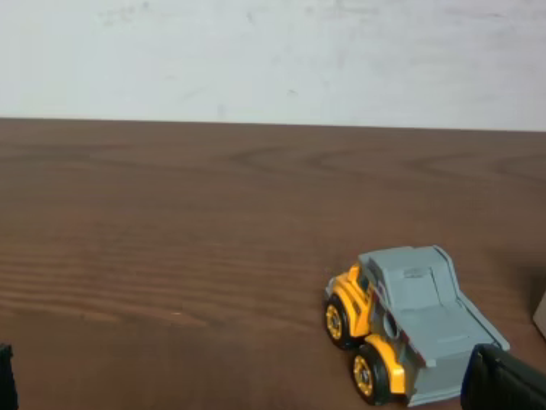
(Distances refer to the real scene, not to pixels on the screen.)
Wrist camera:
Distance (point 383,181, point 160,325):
282 mm.
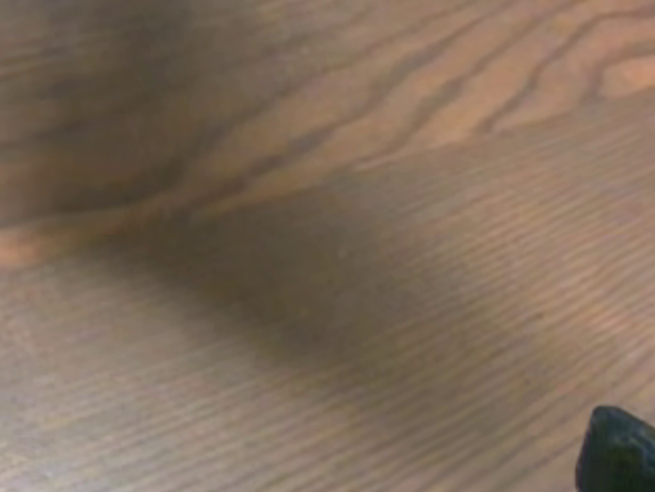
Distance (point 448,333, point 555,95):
137 mm.
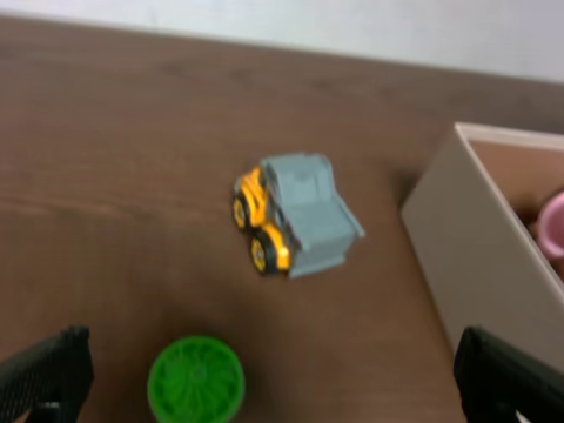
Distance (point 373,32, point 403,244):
372 mm.
